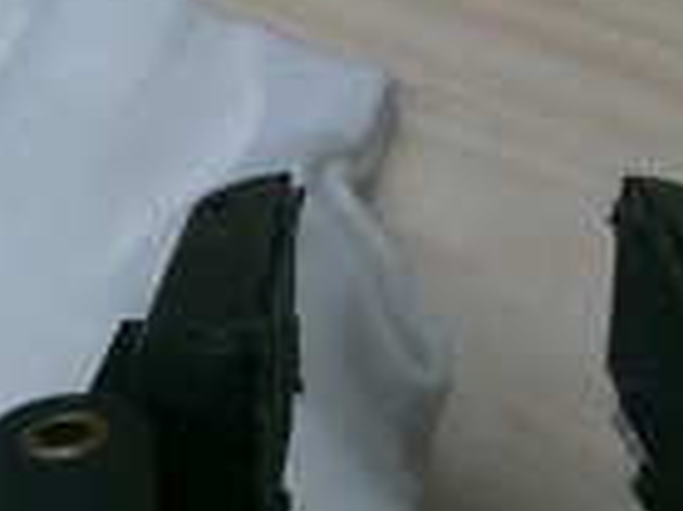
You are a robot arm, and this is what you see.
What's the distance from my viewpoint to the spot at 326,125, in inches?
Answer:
About 6 in.
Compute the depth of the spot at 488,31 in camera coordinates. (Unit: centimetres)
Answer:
15 cm.
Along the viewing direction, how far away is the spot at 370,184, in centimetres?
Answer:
Around 15 cm.
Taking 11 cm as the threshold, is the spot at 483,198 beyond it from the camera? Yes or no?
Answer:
yes
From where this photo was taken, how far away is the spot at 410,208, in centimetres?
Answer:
14 cm or so.
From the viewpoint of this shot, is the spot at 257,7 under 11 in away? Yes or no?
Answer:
yes
